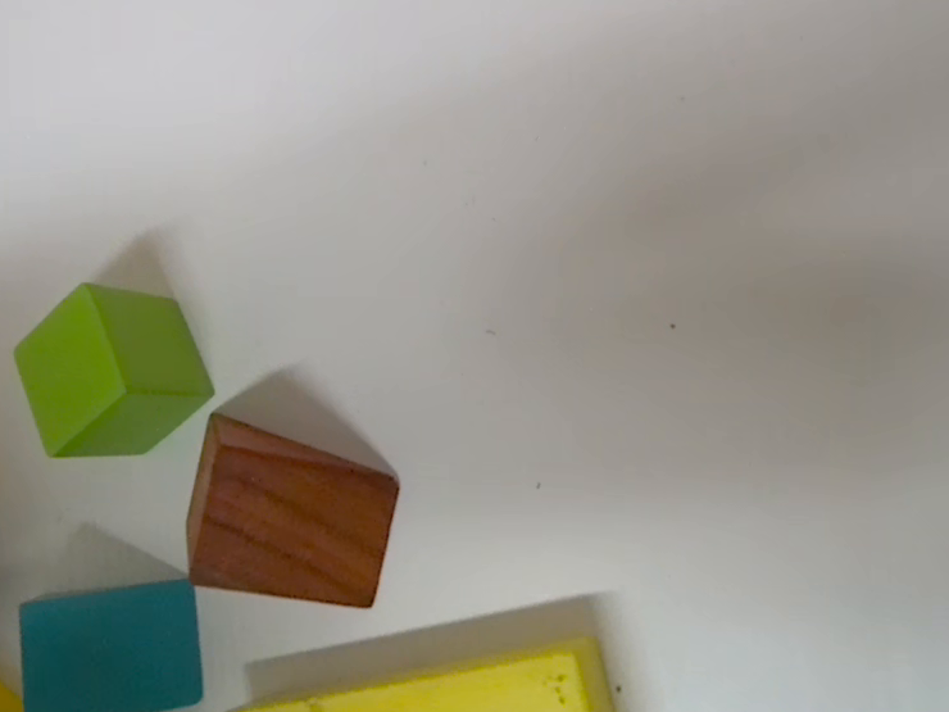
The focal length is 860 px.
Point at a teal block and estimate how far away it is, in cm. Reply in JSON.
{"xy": [107, 649], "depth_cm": 21.5}
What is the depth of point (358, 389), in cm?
20.7
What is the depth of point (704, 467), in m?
0.172
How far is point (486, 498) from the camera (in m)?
0.191
